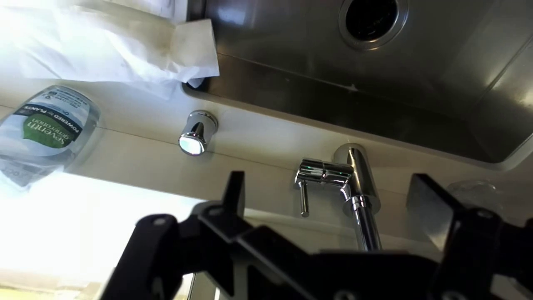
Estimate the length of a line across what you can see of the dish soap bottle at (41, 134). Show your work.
Actual size ≈ 9.4 cm
Endpoints: (20, 105), (65, 167)
Apparent size = √((65 − 20)² + (167 − 105)²) = 77 px
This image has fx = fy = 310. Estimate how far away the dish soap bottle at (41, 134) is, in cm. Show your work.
Distance from the camera = focal length × actual size / apparent size = 310 × 9.4 / 77 = 37.8 cm
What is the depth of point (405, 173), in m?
0.532
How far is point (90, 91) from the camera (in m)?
0.440
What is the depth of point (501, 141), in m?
0.558
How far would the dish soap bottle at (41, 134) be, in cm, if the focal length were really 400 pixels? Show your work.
Distance from the camera = focal length × actual size / apparent size = 400 × 9.4 / 77 = 48.8 cm
